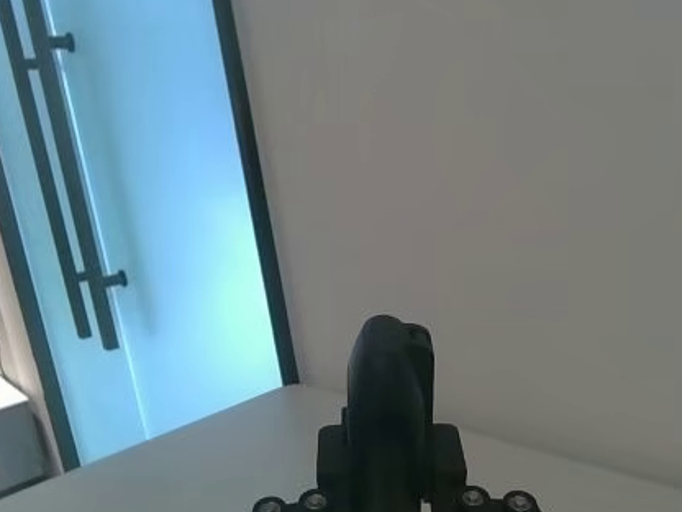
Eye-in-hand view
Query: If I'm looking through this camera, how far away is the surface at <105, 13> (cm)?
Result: ~120.3 centimetres
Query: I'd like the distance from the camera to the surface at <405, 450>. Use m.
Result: ~0.152 metres
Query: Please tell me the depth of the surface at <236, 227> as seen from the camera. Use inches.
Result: ~38.3 inches
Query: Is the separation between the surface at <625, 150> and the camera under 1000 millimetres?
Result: Yes
